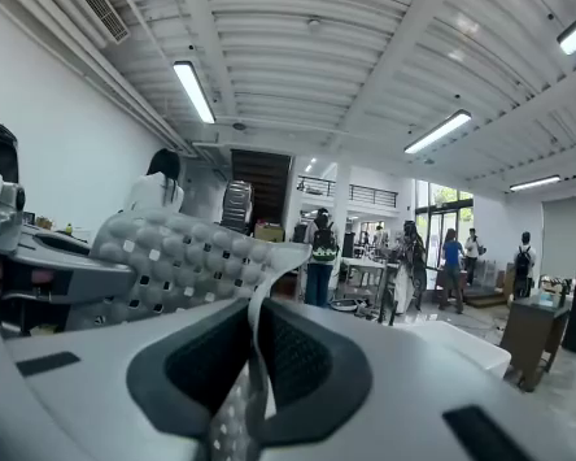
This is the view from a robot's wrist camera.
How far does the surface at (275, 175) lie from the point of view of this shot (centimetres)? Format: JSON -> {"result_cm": 431.9}
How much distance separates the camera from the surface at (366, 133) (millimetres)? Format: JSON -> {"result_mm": 2903}
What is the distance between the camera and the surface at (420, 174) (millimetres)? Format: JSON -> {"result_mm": 3847}
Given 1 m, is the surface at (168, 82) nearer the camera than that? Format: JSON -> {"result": false}
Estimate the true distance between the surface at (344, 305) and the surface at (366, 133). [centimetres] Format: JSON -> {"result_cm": 280.2}
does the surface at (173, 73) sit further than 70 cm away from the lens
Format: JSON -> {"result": true}
